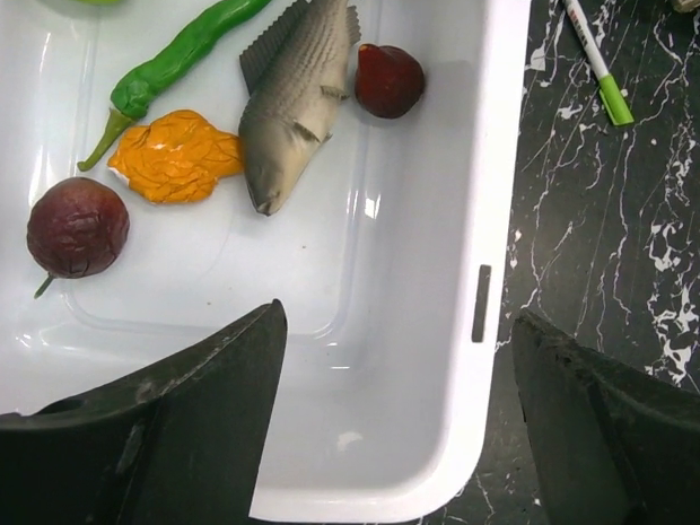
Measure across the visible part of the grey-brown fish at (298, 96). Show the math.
Physical size ≈ 6.8 cm
Edge pixels: (247, 85), (339, 105)
Size in the image = sqrt((339 - 247)^2 + (105 - 85)^2) = 94 px
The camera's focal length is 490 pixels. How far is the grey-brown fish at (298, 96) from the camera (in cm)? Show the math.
Distance = focal length * physical size / size in the image = 490 * 6.8 / 94 = 35.4 cm
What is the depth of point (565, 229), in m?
0.397
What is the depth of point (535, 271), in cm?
39.3
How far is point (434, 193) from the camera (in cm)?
28.6
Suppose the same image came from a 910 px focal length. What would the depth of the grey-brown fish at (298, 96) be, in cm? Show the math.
Distance = focal length * physical size / size in the image = 910 * 6.8 / 94 = 65.8 cm
